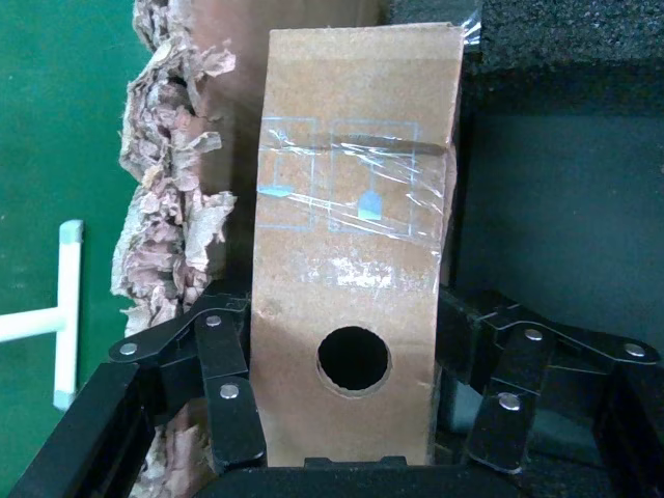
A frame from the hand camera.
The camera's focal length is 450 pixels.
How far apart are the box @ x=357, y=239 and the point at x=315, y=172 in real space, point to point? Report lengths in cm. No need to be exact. 2 centimeters
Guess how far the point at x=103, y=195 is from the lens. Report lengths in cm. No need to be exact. 37 centimeters
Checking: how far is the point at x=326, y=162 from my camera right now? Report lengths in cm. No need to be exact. 13 centimeters
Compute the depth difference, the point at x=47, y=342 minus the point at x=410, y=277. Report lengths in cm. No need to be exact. 28 centimeters
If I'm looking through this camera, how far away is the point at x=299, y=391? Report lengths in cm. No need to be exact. 13 centimeters
